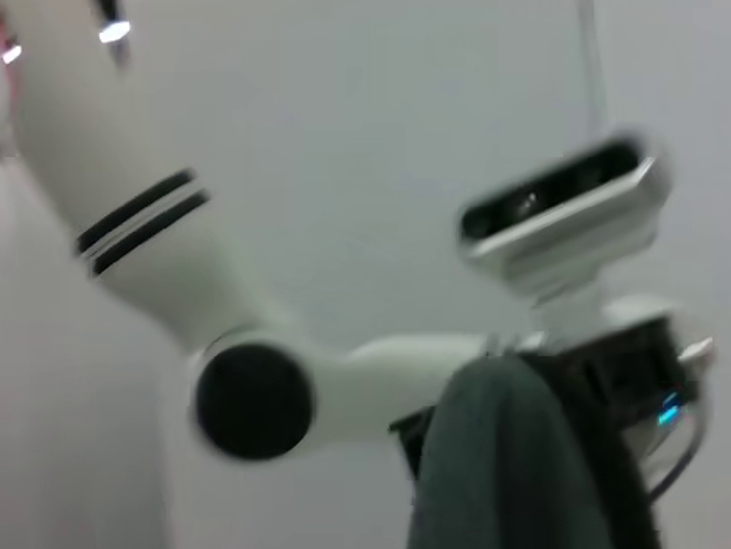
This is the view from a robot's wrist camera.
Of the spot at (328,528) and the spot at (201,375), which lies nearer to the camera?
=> The spot at (201,375).
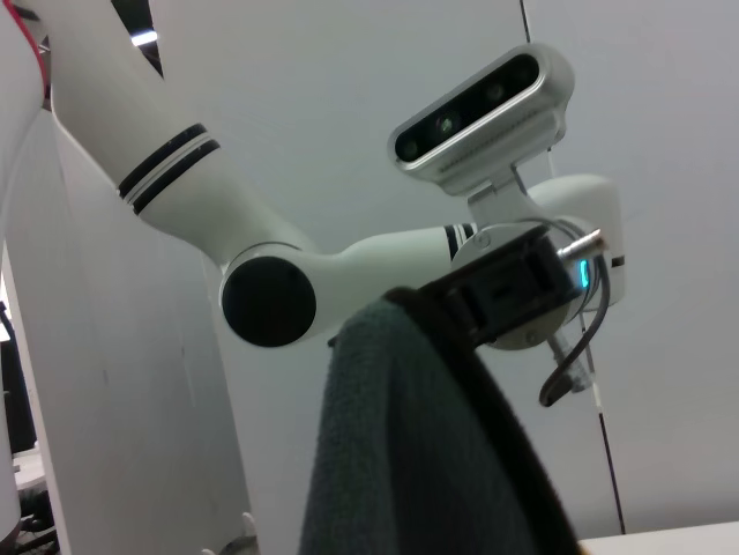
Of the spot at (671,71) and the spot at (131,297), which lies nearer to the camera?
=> The spot at (671,71).
